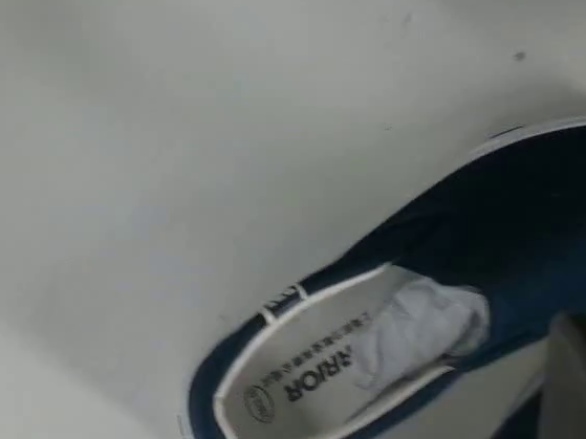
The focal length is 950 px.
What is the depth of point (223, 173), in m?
0.467
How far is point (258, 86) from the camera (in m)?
0.478
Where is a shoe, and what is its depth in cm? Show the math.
Pixel: (554, 224)
Opposite edges: (395, 215), (478, 367)
Apparent size = sqrt((478 - 395)^2 + (367 - 215)^2) = 173 px
True size ≈ 7.9 cm
Distance from the camera = focal length * true size / apparent size = 950 * 7.9 / 173 = 43.4 cm
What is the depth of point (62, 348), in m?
0.445
